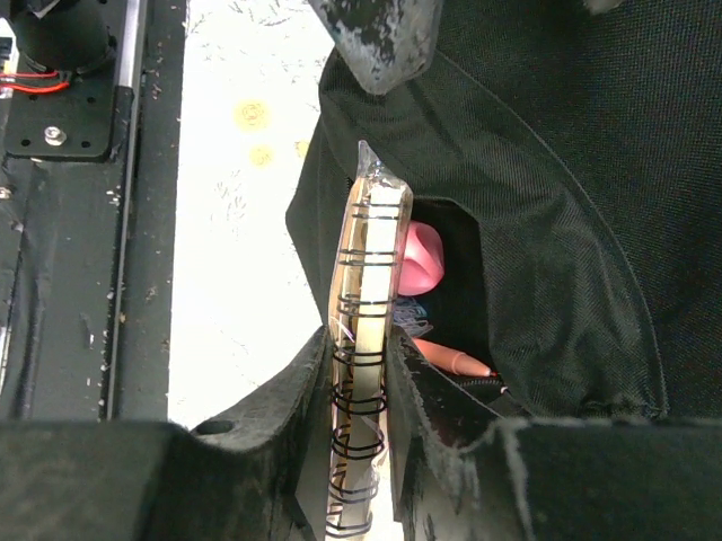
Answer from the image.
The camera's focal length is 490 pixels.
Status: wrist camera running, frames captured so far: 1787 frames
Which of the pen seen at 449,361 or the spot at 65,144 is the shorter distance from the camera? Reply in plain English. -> I'd say the pen seen at 449,361.
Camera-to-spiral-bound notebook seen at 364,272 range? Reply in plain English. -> Approximately 124 mm.
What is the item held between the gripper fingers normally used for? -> Writing notes
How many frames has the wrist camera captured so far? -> 1787 frames
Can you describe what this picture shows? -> Black gripper fingers hold a spiral-bound notebook edge-on over an open black fabric bag or pouch with a pink object and an orange pen-like item inside, next to a white surface.
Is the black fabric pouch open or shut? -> Open
